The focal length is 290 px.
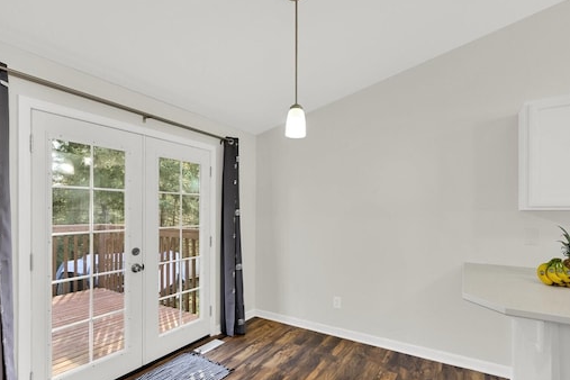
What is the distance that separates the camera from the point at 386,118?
2924mm

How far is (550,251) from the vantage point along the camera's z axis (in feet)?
7.09

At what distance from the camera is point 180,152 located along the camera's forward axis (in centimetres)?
277

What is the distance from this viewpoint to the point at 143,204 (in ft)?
7.97

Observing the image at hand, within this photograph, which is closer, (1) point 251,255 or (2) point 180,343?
(2) point 180,343

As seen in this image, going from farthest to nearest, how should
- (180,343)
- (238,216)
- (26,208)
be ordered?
1. (238,216)
2. (180,343)
3. (26,208)

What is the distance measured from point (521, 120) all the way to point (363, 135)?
1284mm

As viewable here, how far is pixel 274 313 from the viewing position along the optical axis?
3.45 metres

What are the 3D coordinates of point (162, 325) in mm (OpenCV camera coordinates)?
(-1105, 1236, 2549)

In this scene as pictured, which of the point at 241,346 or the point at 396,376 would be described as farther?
the point at 241,346

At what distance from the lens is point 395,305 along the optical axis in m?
2.74

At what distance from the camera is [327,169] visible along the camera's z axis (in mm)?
3205

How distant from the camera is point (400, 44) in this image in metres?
2.48

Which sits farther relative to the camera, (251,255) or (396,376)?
(251,255)

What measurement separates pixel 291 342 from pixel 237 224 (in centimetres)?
137

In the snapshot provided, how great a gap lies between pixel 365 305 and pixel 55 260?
266 cm

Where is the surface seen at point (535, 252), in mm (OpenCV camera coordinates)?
(1984, 500, 2204)

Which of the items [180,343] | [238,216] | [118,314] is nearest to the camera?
[118,314]

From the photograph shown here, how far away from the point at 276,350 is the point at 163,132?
2306 millimetres

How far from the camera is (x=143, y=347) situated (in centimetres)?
237

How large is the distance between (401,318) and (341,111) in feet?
7.25

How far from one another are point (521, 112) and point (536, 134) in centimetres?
24

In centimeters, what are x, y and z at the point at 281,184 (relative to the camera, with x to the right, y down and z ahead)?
(-3, -5, 349)
